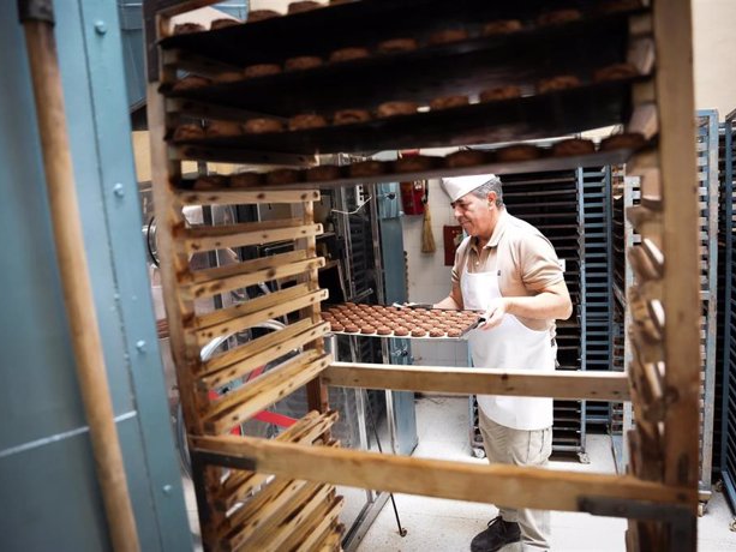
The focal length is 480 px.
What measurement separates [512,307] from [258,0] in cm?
316

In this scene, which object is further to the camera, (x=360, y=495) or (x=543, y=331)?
(x=360, y=495)

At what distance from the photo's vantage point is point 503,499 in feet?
3.06

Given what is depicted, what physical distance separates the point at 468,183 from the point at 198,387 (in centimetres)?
188

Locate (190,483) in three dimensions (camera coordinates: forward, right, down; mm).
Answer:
(2218, -804, 940)

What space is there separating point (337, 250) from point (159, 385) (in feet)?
6.66

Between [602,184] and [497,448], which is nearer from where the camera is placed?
[497,448]

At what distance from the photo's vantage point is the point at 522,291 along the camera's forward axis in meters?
2.69

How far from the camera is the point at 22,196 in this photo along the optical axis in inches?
37.6

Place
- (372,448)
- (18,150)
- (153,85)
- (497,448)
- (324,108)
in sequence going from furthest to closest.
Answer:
(372,448) → (497,448) → (324,108) → (153,85) → (18,150)

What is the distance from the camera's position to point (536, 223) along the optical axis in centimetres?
379

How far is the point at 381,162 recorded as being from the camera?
107 centimetres

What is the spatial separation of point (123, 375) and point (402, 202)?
13.2 ft

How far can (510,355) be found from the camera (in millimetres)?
2712

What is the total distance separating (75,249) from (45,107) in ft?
0.85

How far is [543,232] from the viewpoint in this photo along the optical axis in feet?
12.3

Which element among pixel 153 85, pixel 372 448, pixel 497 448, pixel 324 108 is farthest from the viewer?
pixel 372 448

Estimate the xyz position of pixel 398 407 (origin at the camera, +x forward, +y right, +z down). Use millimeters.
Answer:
(3700, 233, 1009)

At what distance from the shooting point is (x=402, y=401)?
378 cm

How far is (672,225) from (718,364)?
3315 millimetres

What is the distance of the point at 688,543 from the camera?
886mm

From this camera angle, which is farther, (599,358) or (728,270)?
(599,358)

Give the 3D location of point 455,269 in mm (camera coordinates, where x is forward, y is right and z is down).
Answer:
(3120, 571, -43)
